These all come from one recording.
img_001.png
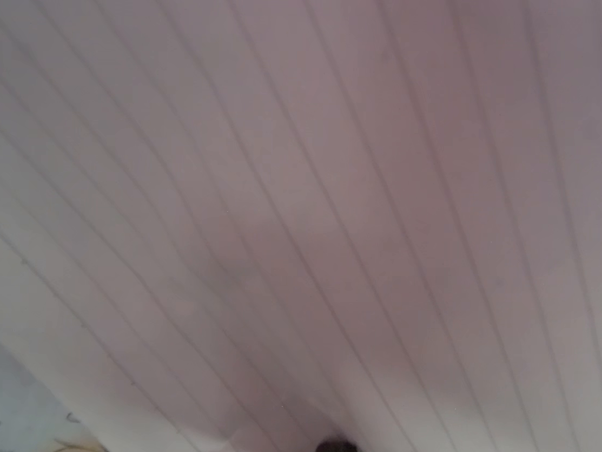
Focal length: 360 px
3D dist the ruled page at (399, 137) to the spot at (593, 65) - 0.030 m
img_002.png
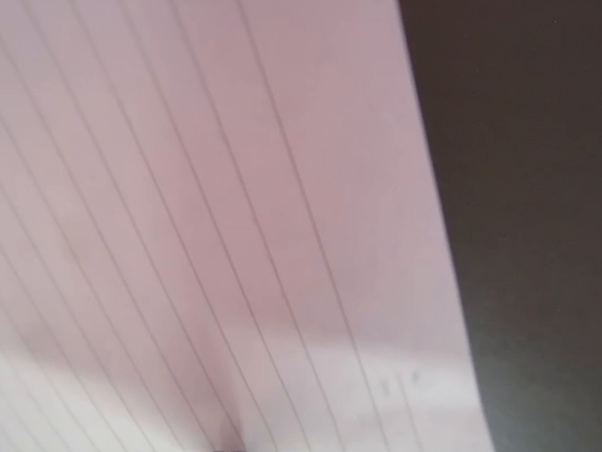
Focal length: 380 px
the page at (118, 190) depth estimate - 0.081 m
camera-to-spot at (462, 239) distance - 0.087 m
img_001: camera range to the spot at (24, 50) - 0.065 m
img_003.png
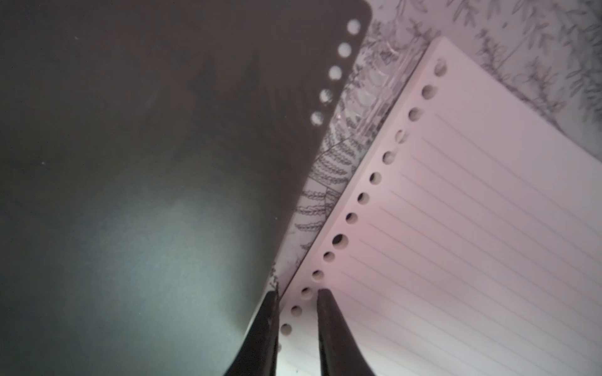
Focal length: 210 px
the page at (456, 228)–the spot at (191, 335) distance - 0.131 m
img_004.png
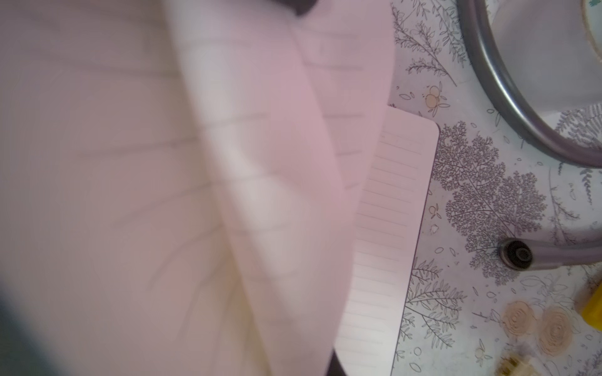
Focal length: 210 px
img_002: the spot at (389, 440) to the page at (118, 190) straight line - 0.090 m
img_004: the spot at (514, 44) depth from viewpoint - 0.191 m
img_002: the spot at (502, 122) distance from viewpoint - 0.080 m
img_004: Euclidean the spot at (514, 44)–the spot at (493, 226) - 0.155 m
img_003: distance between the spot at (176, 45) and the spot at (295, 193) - 0.070 m
